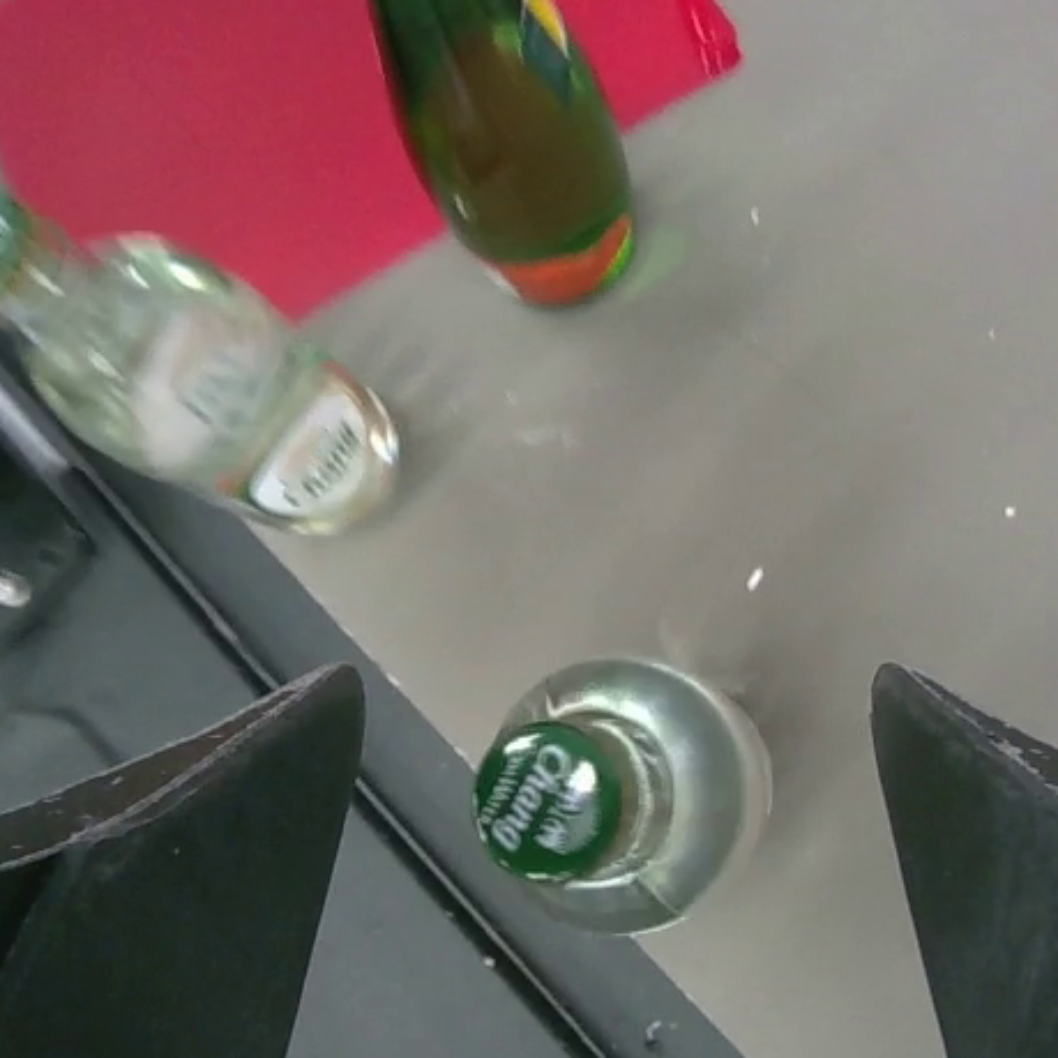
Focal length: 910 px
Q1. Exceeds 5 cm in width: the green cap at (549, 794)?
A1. no

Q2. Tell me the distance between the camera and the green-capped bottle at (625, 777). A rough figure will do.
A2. Estimated at 15 cm.

